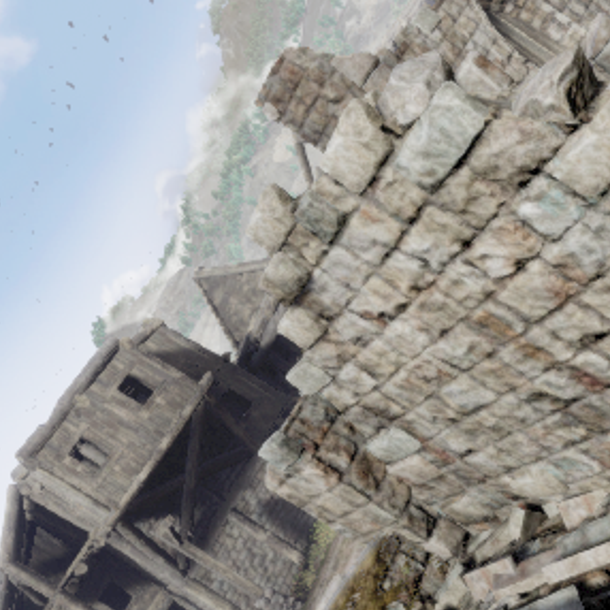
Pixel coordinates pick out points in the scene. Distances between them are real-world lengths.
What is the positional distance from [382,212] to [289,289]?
136cm

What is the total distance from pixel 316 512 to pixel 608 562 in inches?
167

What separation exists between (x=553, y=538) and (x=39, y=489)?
16469 millimetres

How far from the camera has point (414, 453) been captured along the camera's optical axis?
295 inches

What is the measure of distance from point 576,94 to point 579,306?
5.05ft

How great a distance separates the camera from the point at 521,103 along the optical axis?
4306 millimetres

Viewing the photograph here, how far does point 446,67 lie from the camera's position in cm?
476

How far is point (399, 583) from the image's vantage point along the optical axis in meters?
7.86

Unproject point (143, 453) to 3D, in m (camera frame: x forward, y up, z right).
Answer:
(19.17, -4.33, -4.61)

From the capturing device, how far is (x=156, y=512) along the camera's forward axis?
67.6 feet

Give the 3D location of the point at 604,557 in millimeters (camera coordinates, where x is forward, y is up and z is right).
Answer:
(5496, -2158, 2538)

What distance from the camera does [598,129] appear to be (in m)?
4.06

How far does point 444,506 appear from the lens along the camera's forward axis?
7.91 meters

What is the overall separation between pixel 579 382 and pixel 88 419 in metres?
16.3

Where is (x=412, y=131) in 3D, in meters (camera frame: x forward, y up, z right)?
(4.69, 1.10, 0.71)

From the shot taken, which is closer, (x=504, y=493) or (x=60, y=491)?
(x=504, y=493)

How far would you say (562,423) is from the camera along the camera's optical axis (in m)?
6.00

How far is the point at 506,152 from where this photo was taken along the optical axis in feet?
14.7

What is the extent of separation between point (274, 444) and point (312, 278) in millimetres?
2579

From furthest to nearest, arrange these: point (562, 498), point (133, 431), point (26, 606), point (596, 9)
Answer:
1. point (26, 606)
2. point (133, 431)
3. point (596, 9)
4. point (562, 498)

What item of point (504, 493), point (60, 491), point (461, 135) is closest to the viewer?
point (461, 135)

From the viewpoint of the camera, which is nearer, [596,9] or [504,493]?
[504,493]

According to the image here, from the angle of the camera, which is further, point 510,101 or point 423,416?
point 423,416
